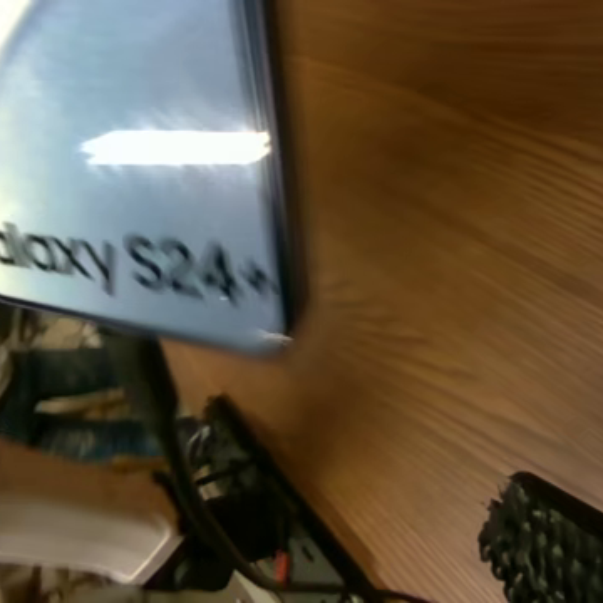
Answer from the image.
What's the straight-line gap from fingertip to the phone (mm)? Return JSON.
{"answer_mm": 54}
